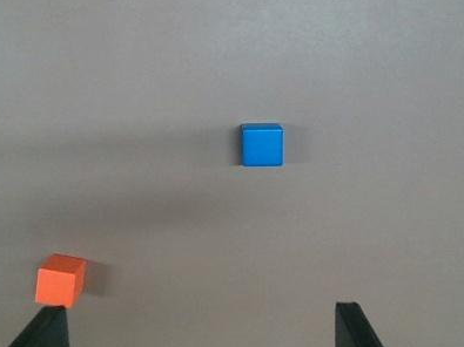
If a laser pointer's dot moved from the orange-red cube located at (60,279) to the blue block located at (261,137) on a screen displaying this picture, would it travel left or right?
Answer: Right
When the blue block located at (261,137) is pulled away from the orange-red cube located at (60,279), which side of the blue block located at (261,137) goes first, right or left?
Answer: Right
